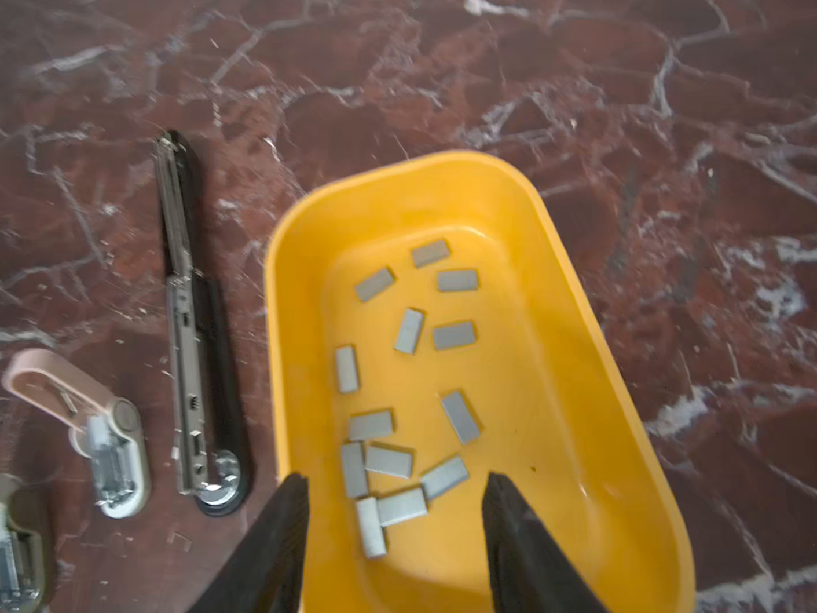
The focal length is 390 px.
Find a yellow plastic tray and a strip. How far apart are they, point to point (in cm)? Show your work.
Yellow plastic tray: at (539, 379), depth ≈ 24.4 cm
Strip: at (400, 507), depth ≈ 22.3 cm
Offset across the image ≈ 10.7 cm
Depth offset = 24.4 − 22.3 = 2.1 cm
Distance = √(offset across the image² + depth offset²) = √(10.7² + 2.1²) = 10.9 cm
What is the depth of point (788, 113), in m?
0.299
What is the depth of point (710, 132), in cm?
30.2
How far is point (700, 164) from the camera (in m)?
0.293
